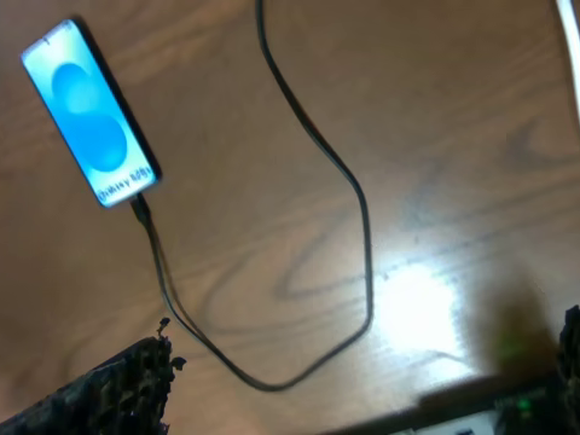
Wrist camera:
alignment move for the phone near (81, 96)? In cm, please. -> left 24.2, up 2.4
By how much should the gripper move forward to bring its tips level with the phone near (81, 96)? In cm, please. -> 28.9
